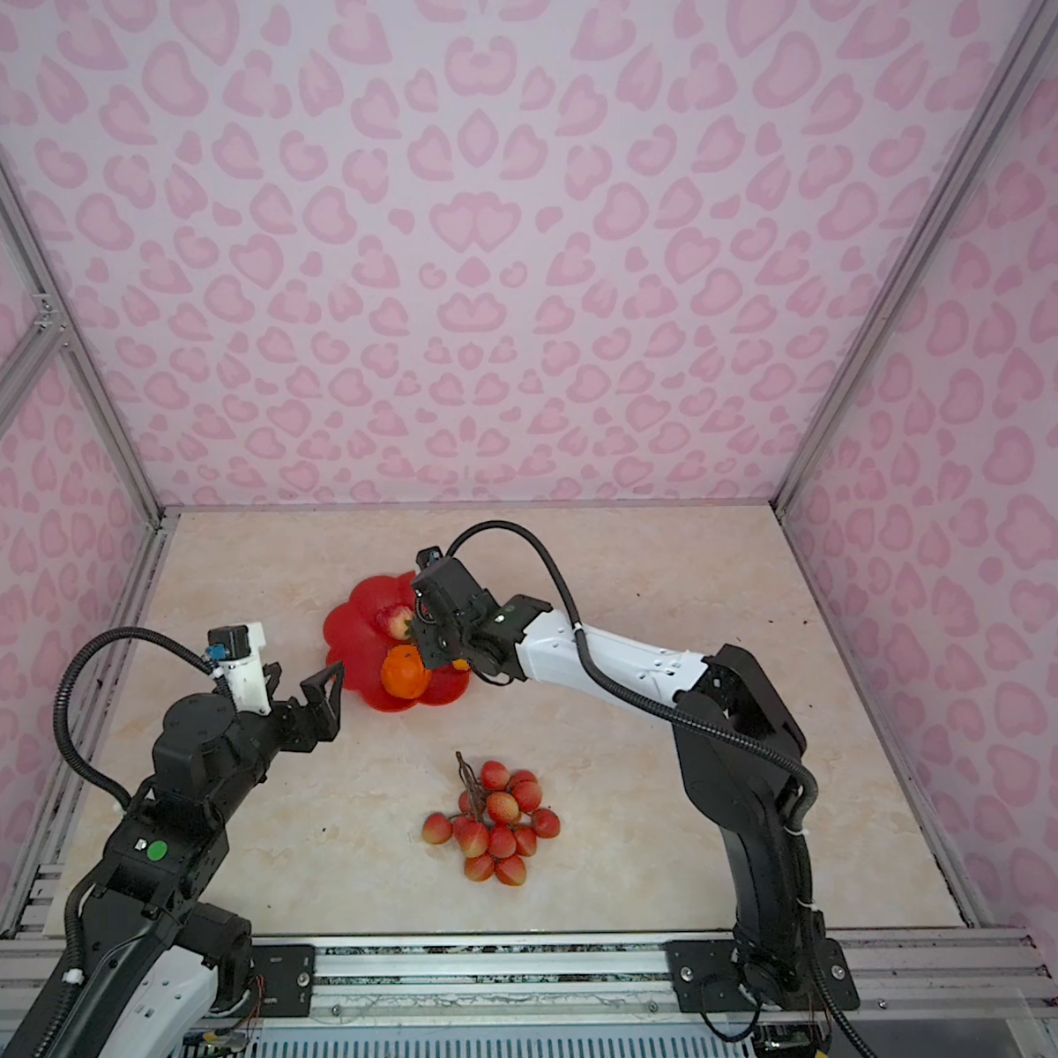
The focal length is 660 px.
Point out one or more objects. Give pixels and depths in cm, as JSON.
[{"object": "left aluminium frame post", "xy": [50, 302], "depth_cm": 92.2}, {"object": "fake red grape bunch", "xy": [499, 821], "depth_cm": 81.3}, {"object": "aluminium base rail", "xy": [376, 989], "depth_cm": 75.1}]
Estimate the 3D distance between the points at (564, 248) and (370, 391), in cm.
36.5
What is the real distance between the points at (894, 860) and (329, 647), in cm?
79.8
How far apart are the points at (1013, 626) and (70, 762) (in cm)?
102.7
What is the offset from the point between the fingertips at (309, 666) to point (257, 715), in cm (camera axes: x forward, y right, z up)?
-10.2, -3.3, -3.3
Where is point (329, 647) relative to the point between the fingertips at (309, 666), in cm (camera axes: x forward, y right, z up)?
24.3, -1.7, -1.0
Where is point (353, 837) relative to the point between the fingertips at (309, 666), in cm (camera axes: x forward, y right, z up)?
10.6, 3.7, -23.8
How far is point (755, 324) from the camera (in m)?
0.996
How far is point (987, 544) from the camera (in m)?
0.832
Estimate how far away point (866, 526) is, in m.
1.050
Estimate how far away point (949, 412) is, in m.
0.884
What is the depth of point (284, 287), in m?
0.953
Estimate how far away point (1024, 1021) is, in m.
0.722
